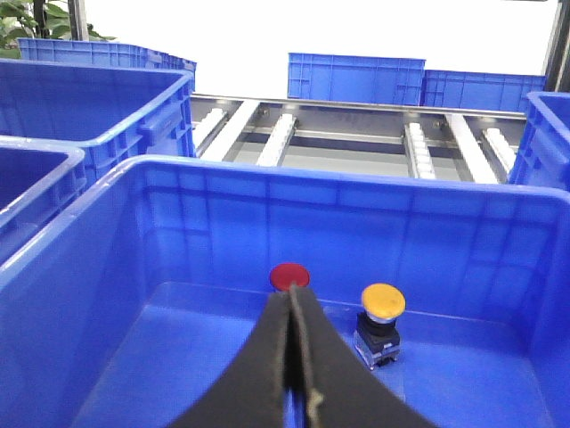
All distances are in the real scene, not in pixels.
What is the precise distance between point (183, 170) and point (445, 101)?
1055 mm

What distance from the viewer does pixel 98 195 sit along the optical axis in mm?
376

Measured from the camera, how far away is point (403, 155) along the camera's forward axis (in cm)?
96.5

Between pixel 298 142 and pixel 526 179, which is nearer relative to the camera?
pixel 526 179

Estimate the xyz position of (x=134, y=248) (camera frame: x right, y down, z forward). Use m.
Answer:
(-0.156, 0.044, 0.444)

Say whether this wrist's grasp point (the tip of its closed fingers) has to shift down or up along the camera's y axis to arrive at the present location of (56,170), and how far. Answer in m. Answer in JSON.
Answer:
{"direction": "up", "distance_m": 0.061}

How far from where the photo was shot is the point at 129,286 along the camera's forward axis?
0.440 metres

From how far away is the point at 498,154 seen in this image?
0.818 metres

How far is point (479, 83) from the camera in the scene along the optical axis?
1.250 m

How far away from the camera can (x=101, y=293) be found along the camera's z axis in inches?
15.22

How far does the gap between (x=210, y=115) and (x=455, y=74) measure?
737 mm

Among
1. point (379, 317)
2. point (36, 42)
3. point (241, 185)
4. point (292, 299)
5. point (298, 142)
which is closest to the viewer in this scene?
point (292, 299)

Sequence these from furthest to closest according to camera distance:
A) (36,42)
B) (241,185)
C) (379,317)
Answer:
(36,42), (241,185), (379,317)

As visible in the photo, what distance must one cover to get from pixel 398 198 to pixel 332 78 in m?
0.795

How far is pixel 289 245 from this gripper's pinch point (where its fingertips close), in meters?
0.336

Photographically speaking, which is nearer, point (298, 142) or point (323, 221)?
point (323, 221)

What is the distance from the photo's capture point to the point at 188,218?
45.7cm

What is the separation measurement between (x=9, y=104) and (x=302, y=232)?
0.629 meters

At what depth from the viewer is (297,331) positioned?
92 mm

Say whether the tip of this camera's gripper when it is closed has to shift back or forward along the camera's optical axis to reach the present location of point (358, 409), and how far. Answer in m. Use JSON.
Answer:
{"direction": "back", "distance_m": 0.052}

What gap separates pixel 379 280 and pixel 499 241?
0.120 metres

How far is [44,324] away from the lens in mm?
314

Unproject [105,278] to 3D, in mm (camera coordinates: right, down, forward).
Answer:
(-163, 66, 391)

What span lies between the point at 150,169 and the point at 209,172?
6.1 centimetres

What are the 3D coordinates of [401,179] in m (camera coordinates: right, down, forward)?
(0.104, -0.023, 0.401)

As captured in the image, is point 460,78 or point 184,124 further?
point 460,78

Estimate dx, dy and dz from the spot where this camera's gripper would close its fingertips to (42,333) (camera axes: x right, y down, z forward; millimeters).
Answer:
(-176, 59, 196)
